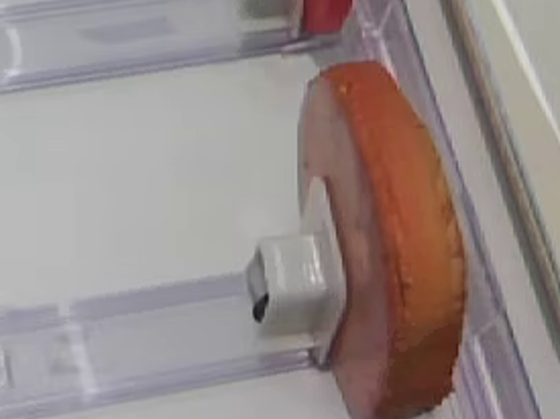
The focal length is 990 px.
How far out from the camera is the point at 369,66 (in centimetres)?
25.1

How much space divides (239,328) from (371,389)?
71 millimetres

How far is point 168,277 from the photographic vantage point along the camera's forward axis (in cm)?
31.6

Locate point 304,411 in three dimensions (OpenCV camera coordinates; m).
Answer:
(0.007, 0.062, 0.301)

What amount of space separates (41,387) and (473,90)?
178 millimetres

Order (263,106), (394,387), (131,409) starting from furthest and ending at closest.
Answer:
(263,106) → (131,409) → (394,387)

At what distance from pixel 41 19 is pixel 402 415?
0.19 meters

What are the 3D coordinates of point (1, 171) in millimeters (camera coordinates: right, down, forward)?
(-92, -12, 326)

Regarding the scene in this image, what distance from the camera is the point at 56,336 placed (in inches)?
11.95

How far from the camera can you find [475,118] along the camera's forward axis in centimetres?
34.9

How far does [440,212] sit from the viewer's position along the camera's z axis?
0.23 metres

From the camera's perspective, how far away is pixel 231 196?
33.0cm

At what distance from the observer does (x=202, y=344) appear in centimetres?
30.6

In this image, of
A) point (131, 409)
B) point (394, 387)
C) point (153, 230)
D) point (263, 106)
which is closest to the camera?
point (394, 387)

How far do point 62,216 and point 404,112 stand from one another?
133mm

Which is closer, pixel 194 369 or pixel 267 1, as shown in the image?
pixel 194 369

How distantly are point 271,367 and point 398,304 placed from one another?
0.09m

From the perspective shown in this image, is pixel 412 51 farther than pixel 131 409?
Yes

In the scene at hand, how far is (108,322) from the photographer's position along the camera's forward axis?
307mm

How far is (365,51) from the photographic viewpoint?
35.7 cm

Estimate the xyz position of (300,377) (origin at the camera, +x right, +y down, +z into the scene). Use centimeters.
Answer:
(0.6, 5.2, 30.5)

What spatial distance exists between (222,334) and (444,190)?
0.349 feet

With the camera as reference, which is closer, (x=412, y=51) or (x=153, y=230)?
(x=153, y=230)
